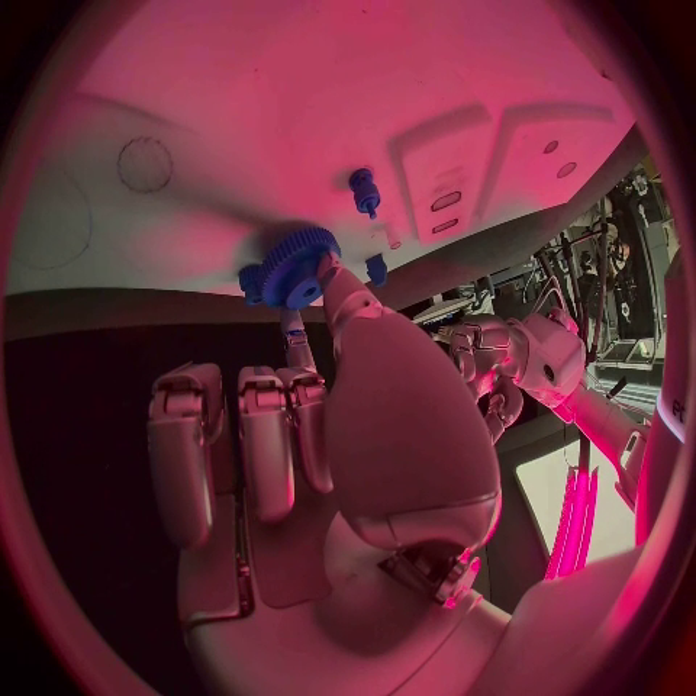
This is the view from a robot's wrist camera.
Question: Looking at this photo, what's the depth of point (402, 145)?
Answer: ~7.2 centimeters

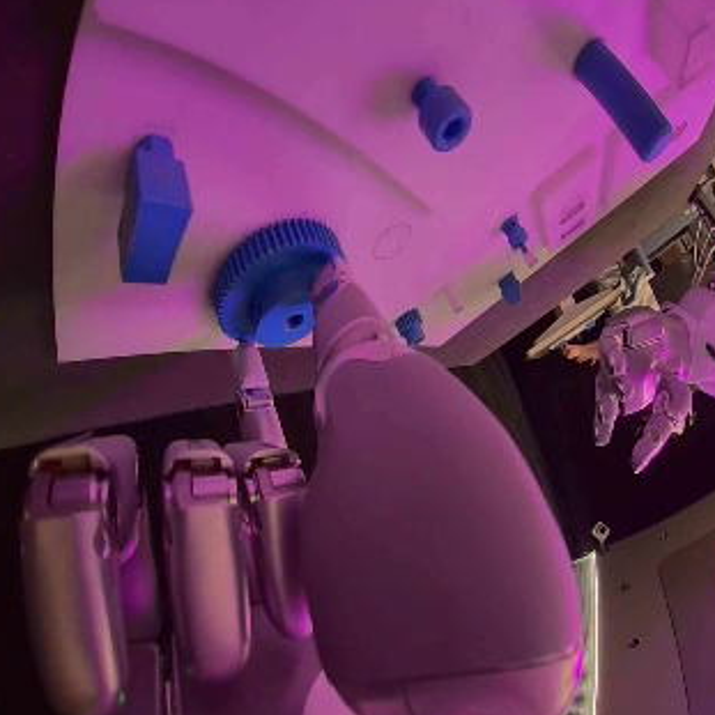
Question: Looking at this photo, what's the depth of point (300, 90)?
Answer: ~6.3 centimeters

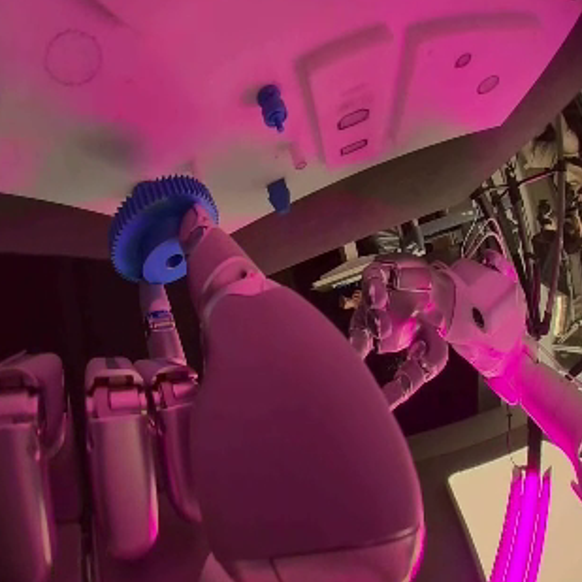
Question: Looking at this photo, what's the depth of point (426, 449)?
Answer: ~249.6 centimeters

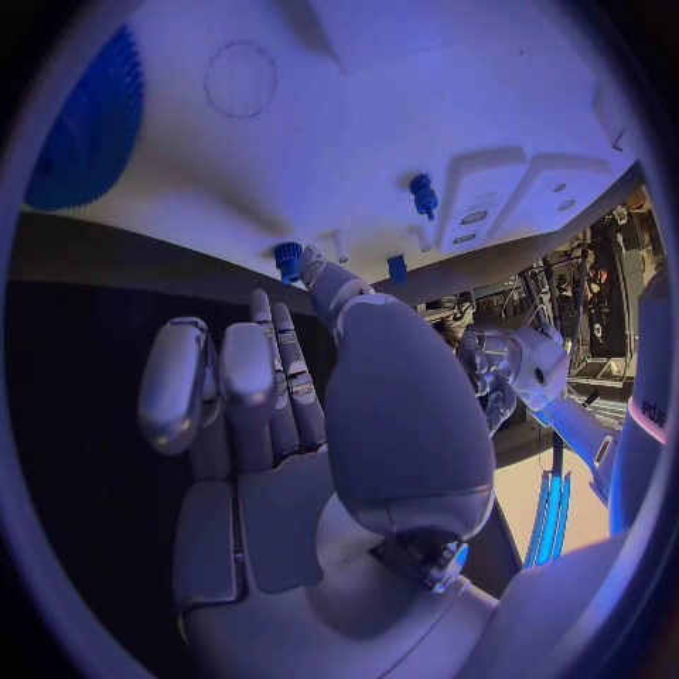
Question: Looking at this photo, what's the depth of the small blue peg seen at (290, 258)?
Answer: ~13.1 centimeters

